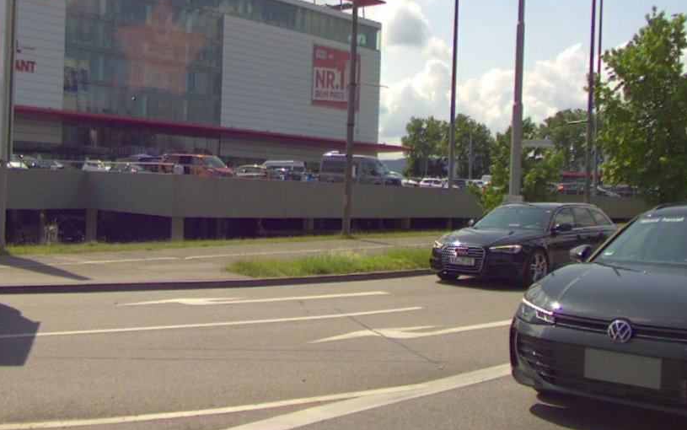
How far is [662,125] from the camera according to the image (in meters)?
45.0

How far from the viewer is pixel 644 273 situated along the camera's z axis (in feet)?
21.6

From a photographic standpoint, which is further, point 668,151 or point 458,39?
point 668,151

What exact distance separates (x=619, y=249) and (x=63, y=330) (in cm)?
531

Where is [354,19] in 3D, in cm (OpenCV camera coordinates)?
(24, -522, 2382)

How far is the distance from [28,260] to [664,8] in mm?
39831

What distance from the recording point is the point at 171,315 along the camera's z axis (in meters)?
10.1

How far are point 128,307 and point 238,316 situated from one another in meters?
1.50

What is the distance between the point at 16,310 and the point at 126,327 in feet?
5.86

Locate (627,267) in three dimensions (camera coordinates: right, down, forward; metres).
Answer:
(1.95, 0.35, 6.59)

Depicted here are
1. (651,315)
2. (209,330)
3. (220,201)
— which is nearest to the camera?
(651,315)

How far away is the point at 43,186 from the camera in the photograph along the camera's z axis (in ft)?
85.1

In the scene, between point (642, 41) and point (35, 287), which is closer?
point (35, 287)

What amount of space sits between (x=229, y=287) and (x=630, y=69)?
37.1 m

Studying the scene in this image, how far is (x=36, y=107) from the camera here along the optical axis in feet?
242

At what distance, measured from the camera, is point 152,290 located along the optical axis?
1248 cm

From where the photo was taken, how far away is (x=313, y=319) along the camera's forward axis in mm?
10510

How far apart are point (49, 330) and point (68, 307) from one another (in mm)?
1884

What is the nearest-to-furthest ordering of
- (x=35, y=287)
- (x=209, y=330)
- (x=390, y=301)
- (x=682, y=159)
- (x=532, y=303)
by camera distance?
1. (x=532, y=303)
2. (x=209, y=330)
3. (x=35, y=287)
4. (x=390, y=301)
5. (x=682, y=159)

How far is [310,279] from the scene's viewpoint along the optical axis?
594 inches

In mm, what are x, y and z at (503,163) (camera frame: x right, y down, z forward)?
(5829, -1872, 33990)

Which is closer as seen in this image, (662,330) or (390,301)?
(662,330)

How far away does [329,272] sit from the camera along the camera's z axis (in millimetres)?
15712
